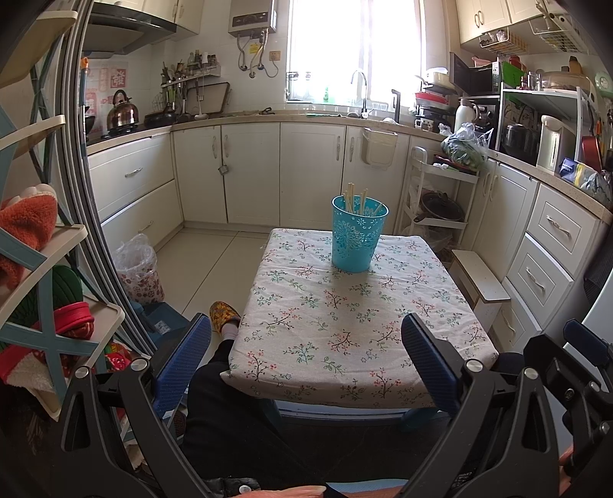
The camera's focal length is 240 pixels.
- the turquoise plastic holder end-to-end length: 210 mm.
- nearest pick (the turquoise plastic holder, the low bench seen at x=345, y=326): The low bench.
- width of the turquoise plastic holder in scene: 112 mm.
